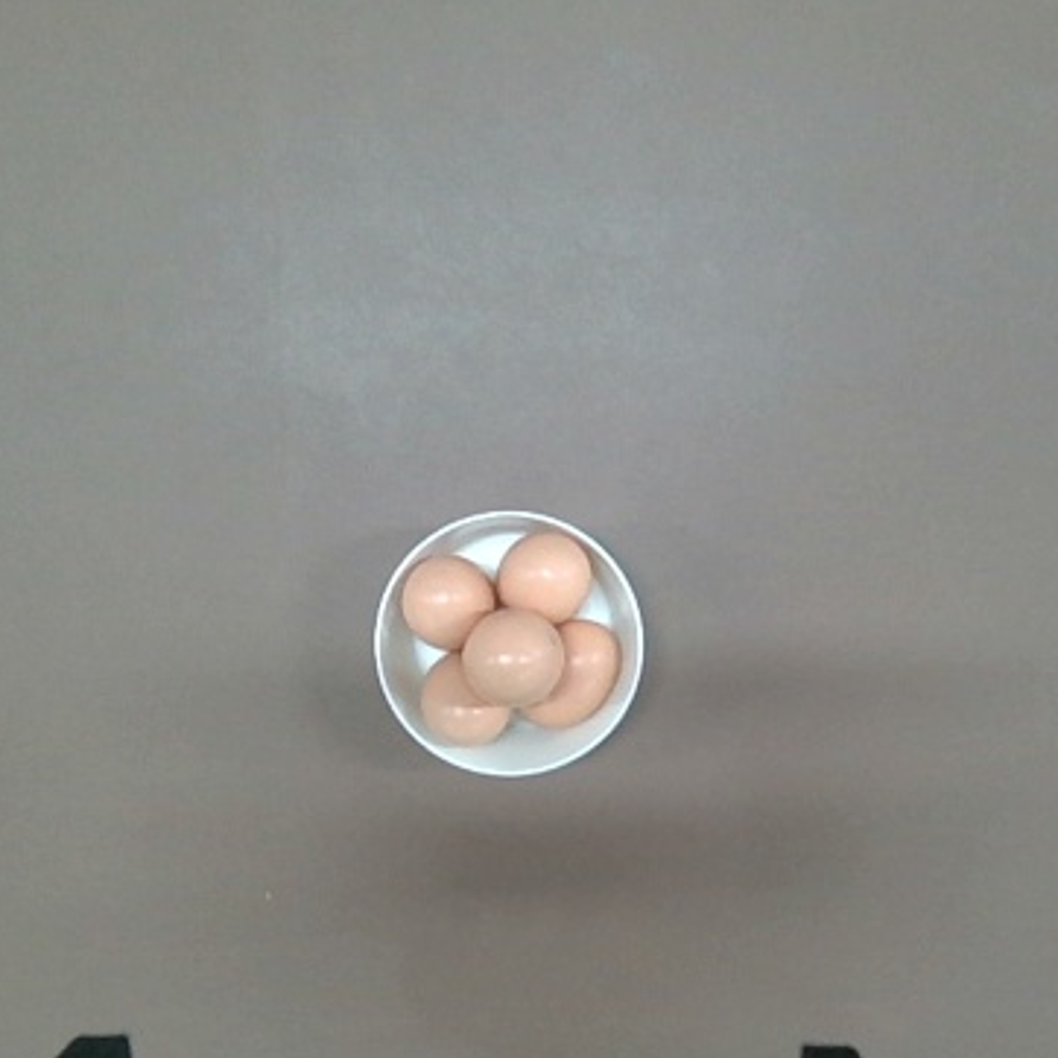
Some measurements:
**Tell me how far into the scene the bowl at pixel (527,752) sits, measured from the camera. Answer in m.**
0.521 m.

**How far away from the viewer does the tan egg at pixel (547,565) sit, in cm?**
49.4 cm.

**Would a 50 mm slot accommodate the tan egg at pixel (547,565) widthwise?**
Yes.

